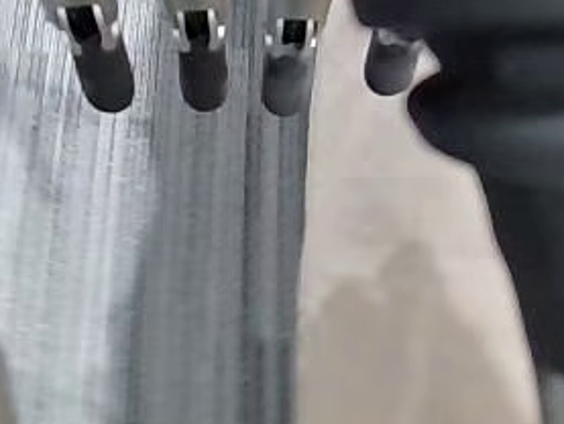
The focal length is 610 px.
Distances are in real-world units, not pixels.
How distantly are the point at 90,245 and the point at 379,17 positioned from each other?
54.7 cm

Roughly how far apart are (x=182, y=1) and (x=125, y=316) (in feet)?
1.518

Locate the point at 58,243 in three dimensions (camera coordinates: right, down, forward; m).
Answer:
(-0.212, 0.030, 0.572)

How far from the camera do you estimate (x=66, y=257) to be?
1.872 ft

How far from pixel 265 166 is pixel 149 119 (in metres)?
0.132

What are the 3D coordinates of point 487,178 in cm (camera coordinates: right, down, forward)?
(2.4, -0.4, 7.4)

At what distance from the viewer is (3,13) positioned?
61.3cm

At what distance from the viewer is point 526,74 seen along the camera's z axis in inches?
2.47

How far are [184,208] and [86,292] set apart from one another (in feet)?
0.403

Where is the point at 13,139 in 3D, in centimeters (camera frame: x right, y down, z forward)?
(-26.5, -7.0, 58.2)

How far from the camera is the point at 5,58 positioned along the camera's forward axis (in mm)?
607

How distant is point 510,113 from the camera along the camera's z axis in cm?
6.5

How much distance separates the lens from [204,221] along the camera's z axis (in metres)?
0.616

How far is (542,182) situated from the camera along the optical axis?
2.64 inches

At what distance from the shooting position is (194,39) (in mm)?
163

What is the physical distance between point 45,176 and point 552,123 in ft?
1.911

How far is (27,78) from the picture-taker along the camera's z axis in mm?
604
